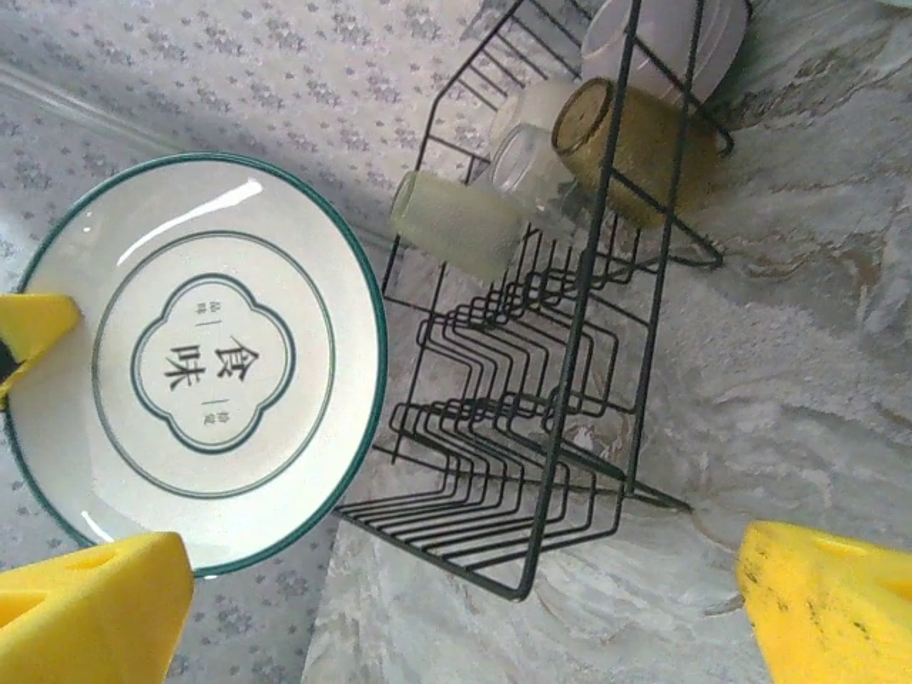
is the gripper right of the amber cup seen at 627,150 No
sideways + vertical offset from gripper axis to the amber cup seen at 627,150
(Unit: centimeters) 9.6 right, 3.7 up
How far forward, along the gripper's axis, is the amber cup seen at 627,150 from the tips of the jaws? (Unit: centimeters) 26.2
